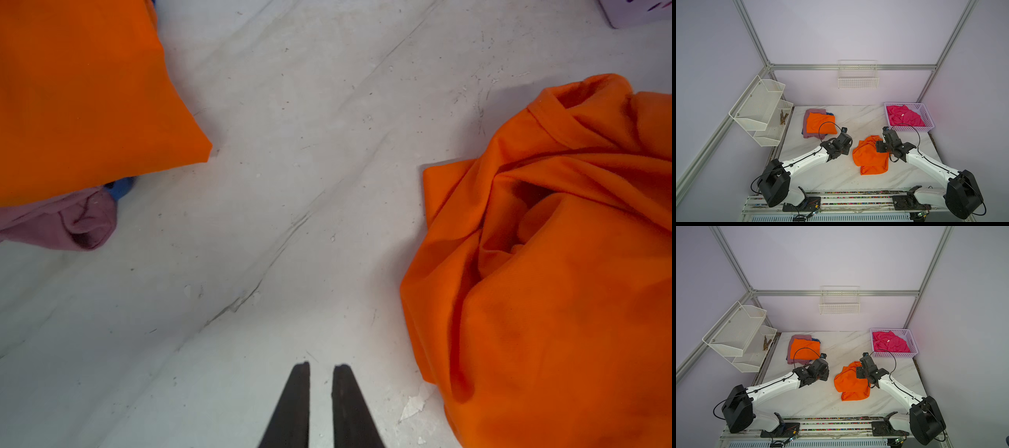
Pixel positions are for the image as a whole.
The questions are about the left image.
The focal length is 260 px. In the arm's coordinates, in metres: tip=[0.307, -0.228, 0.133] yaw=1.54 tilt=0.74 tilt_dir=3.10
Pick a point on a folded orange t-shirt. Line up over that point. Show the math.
Folded orange t-shirt: pixel (58, 101)
Spot straight below the gripper: (324, 342)
Error right in the picture ≈ -0.171 m
Error up in the picture ≈ 0.144 m
Picture right, in the arm's axes = (cos(yaw), sin(yaw)) = (cos(1.54), sin(1.54)) = (0.031, 1.000)
Picture up, in the arm's axes = (-sin(yaw), cos(yaw)) = (-1.000, 0.031)
Move = error right × picture right + error up × picture up = -0.171 × (0.031, 1.000) + 0.144 × (-1.000, 0.031) = (-0.149, -0.167) m
New position = tip + move = (0.307, -0.228) + (-0.149, -0.167) = (0.158, -0.395) m
Length of the move = √((-0.149)² + (-0.167)²) = 0.224 m
Lined up already (within 0.02 m)? 0.224 ≥ 0.02, so no
